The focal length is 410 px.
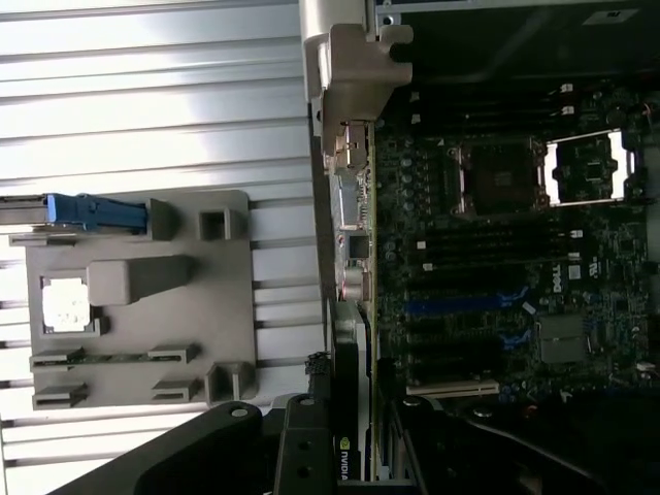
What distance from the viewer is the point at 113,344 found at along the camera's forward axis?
1.304 feet

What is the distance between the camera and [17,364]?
403 mm

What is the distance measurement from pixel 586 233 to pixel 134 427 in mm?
488

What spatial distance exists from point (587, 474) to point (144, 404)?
414 millimetres

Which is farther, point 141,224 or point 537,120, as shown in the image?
point 537,120

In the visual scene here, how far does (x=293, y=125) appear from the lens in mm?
399

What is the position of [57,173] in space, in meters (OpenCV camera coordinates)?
(-0.269, -0.078, 0.397)

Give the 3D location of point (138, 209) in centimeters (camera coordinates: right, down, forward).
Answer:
(-16.2, -3.7, 34.5)

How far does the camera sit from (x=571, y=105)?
372mm

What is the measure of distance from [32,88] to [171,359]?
299 mm

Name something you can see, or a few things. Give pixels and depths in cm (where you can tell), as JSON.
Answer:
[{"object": "CPU socket", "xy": [500, 175], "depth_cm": 38.5}, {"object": "RAM stick", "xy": [104, 357], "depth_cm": 38.7}, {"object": "fixture", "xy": [135, 259]}, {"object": "hard drive", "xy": [94, 211], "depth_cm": 27.4}, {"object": "gpu", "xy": [348, 352], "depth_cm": 13.5}, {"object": "motherboard", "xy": [495, 268], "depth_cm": 38.8}]

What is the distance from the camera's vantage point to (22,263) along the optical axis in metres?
0.398

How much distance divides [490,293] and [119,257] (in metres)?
0.362

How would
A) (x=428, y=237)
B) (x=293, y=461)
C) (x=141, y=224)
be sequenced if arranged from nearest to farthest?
1. (x=293, y=461)
2. (x=141, y=224)
3. (x=428, y=237)

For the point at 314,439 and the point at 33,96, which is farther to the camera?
the point at 33,96

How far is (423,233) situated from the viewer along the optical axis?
15.16 inches

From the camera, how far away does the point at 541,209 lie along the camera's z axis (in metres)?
0.387

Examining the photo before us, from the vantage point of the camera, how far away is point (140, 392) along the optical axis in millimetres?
399
